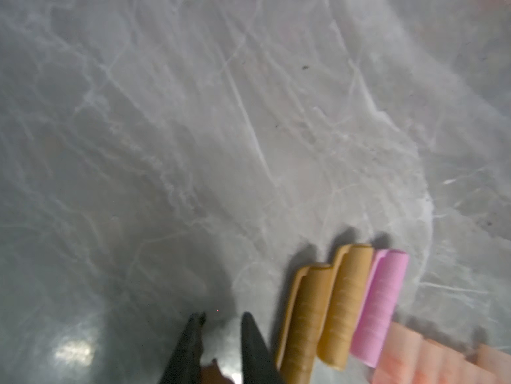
(1) From the tips of the fingers, how far is it to the ribbed tan plastic caps?
Solution: 58 mm.
